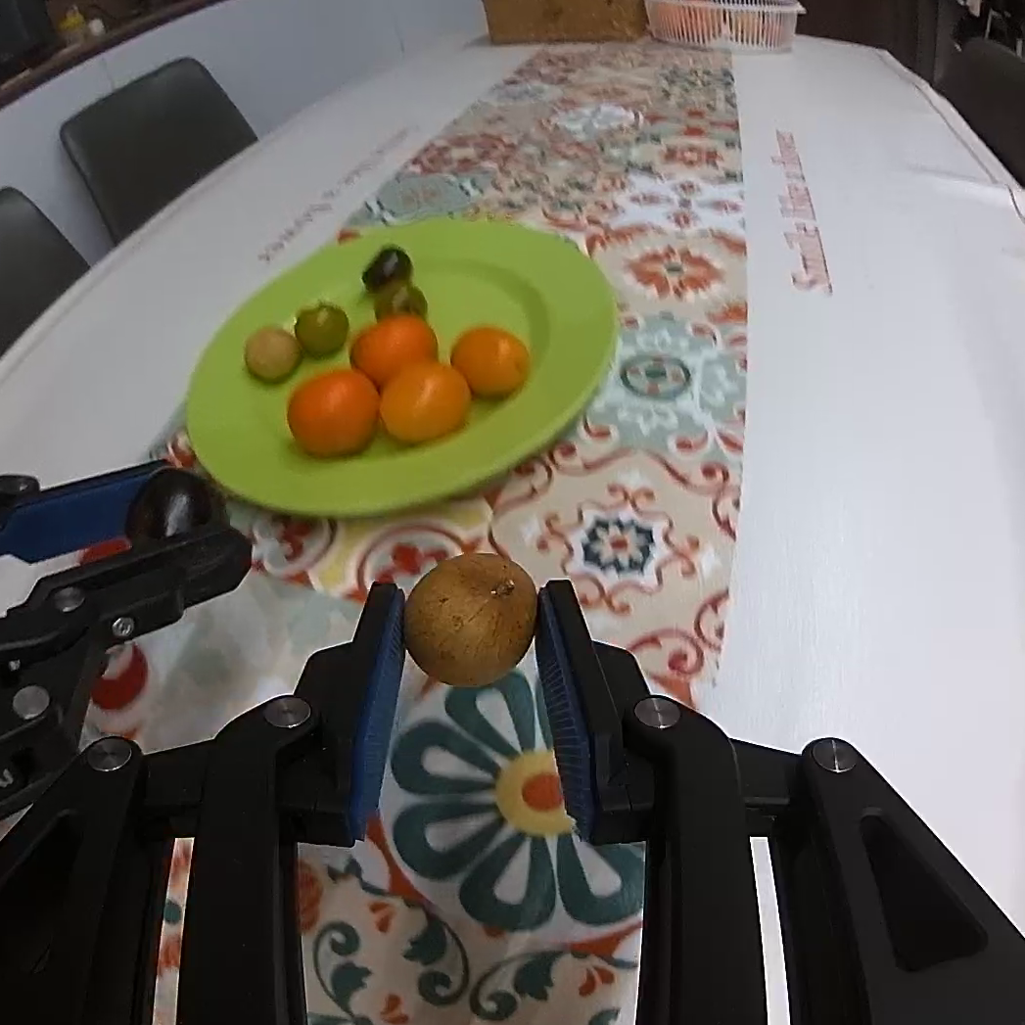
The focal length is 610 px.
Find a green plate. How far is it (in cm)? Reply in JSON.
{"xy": [507, 275], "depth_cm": 32.5}
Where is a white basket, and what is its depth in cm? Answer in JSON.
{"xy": [686, 15], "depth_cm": 70.1}
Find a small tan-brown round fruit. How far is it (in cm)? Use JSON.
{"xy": [474, 607], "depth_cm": 10.7}
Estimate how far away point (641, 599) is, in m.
0.196
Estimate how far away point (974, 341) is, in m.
0.243
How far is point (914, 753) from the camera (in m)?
0.134
